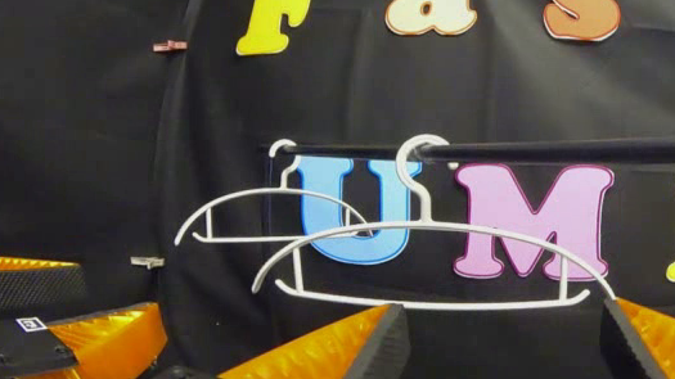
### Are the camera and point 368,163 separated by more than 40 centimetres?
yes

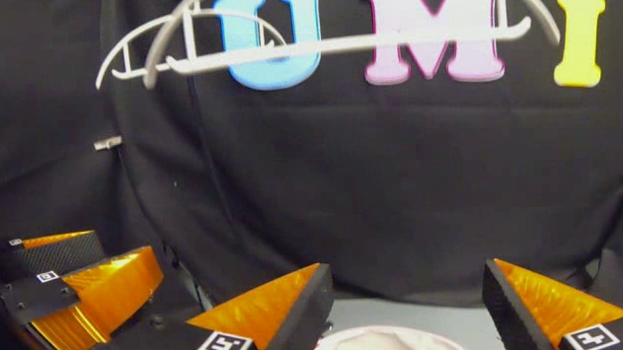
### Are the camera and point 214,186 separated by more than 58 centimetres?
yes

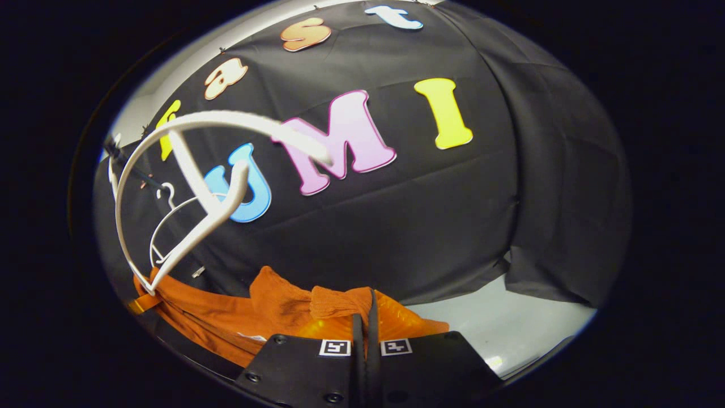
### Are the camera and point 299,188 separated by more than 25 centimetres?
yes

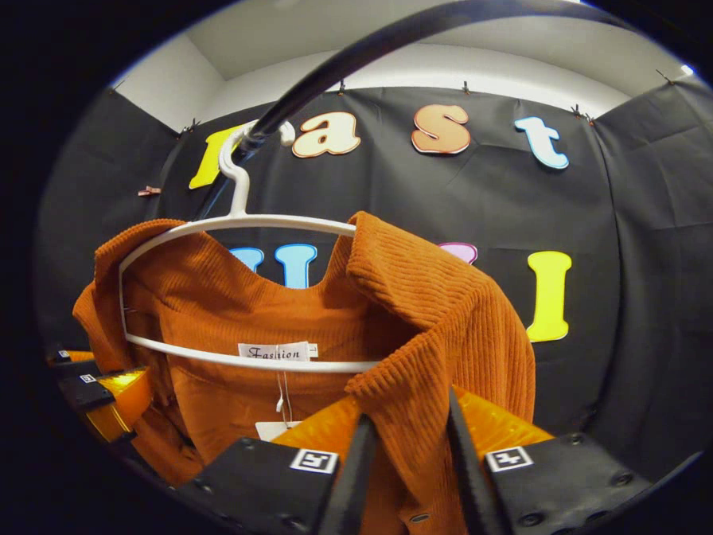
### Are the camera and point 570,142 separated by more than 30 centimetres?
yes

